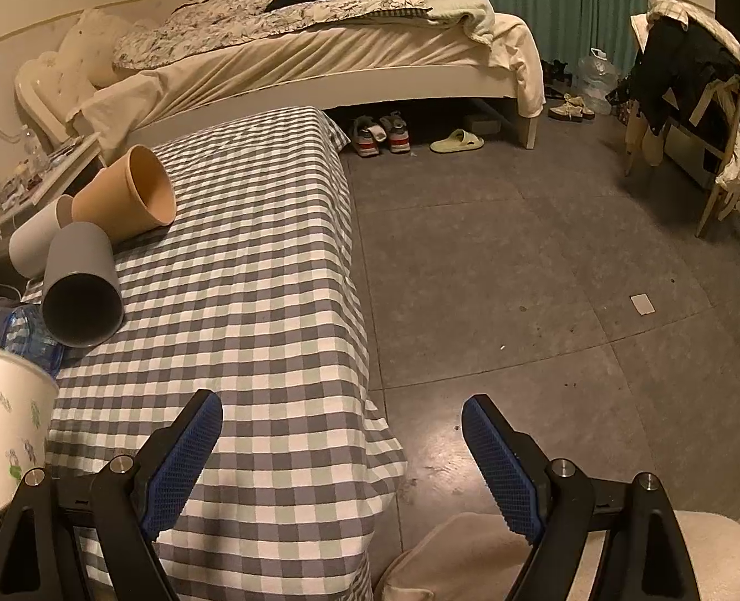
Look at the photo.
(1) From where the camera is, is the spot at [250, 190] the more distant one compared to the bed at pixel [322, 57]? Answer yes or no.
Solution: no
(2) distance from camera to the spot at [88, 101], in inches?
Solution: 35 inches
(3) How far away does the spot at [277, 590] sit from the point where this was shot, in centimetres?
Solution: 11 centimetres
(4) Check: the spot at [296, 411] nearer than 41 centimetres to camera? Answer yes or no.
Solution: yes
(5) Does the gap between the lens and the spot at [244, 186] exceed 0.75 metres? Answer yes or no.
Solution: no
